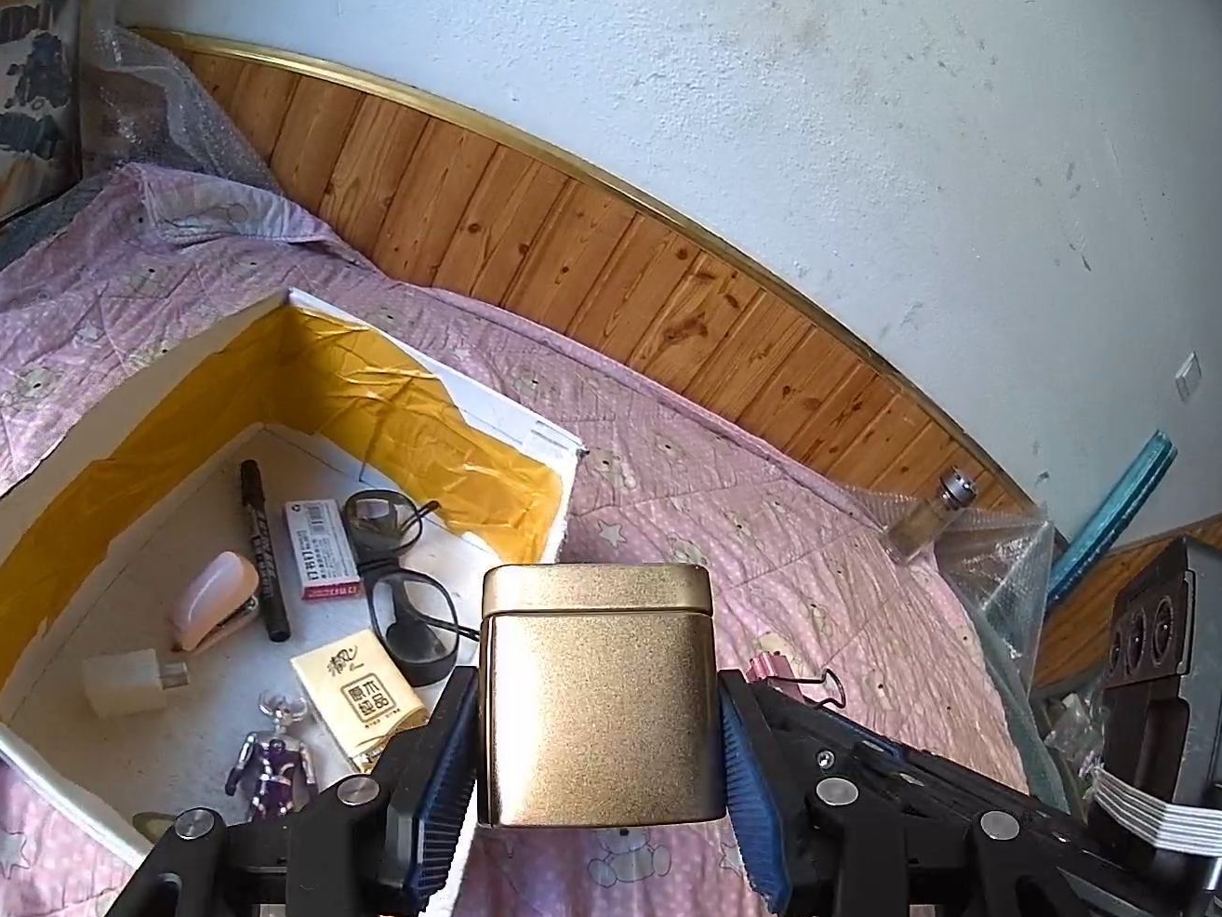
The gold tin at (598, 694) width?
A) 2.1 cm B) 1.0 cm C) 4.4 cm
C
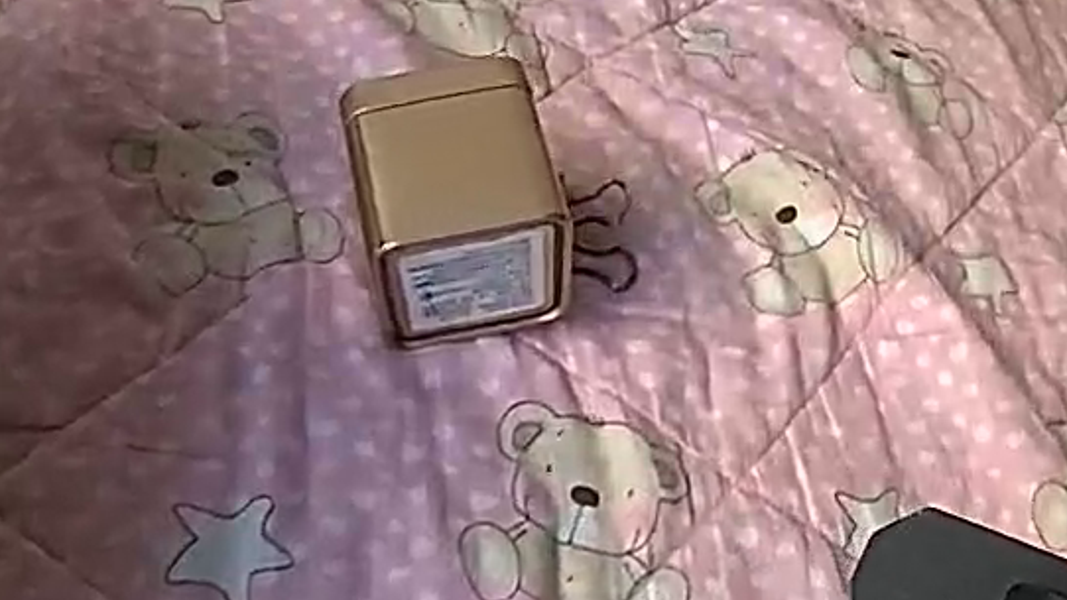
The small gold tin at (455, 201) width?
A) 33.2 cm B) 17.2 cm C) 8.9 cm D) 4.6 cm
D
